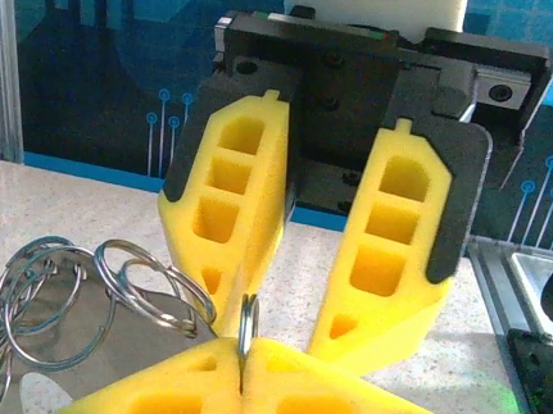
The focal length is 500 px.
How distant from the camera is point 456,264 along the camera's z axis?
11.3cm

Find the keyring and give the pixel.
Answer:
(248, 322)

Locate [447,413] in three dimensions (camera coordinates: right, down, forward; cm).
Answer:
(13.8, 16.8, 42.5)

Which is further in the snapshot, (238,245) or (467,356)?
(467,356)

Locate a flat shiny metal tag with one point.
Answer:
(100, 351)

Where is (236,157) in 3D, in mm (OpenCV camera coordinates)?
(-10, -13, 127)

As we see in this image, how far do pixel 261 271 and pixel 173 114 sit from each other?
629 millimetres

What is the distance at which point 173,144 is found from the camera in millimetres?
754

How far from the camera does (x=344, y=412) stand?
2.86 inches

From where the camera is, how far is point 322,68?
142 millimetres

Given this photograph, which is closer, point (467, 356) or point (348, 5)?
point (348, 5)

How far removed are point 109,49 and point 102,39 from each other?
18mm

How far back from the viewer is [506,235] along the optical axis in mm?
712

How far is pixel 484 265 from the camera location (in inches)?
25.77

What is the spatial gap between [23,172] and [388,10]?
703 mm

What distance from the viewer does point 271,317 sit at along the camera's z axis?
1.646 feet

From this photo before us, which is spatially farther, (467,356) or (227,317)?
(467,356)

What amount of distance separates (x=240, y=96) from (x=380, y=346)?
7.1 centimetres

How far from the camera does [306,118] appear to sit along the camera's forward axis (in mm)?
156
